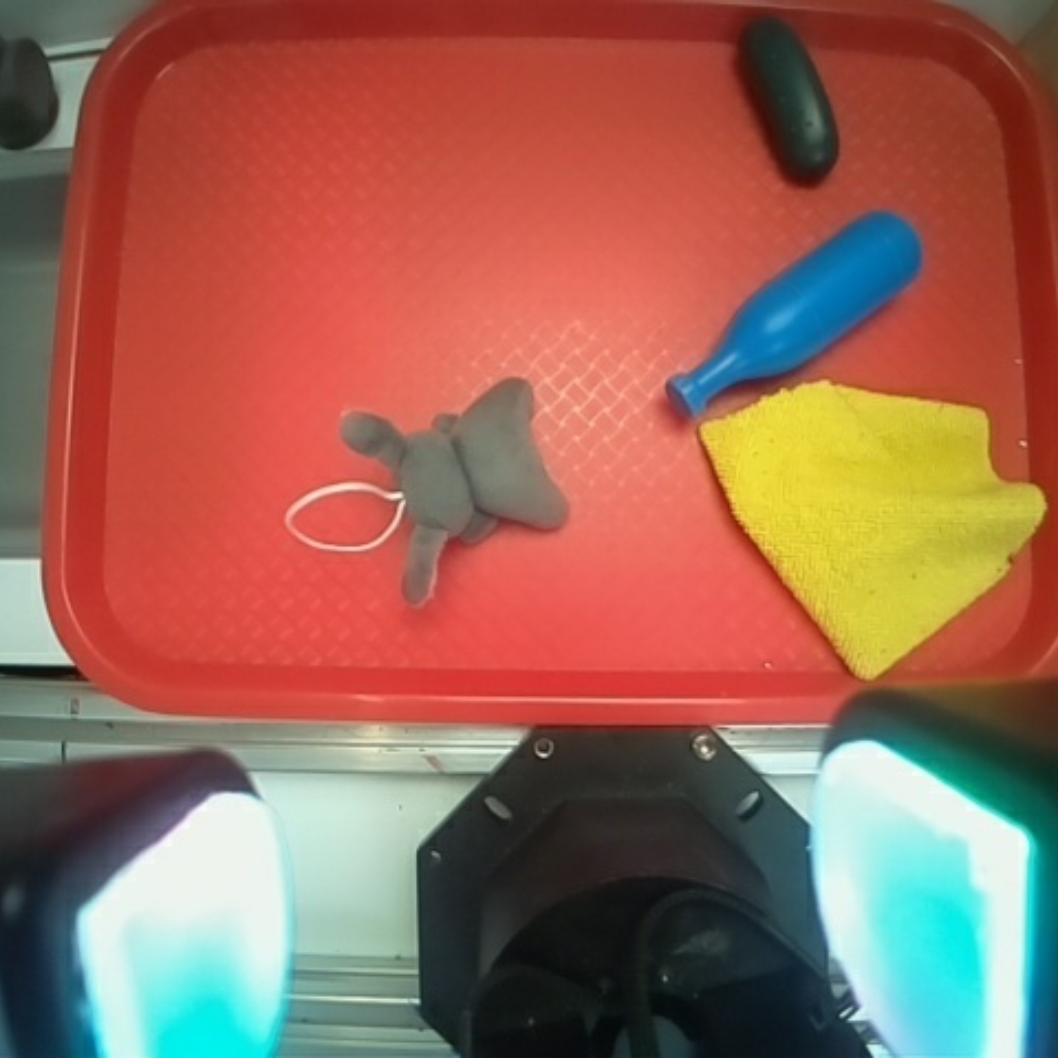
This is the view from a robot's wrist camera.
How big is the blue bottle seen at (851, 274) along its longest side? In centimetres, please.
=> 11.8
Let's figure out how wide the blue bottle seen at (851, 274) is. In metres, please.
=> 0.033
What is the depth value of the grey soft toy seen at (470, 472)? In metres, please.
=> 0.272
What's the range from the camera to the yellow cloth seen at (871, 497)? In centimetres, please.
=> 26.3
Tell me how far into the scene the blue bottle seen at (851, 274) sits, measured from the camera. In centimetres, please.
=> 27.8
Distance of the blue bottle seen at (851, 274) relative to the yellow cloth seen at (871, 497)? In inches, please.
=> 3.5
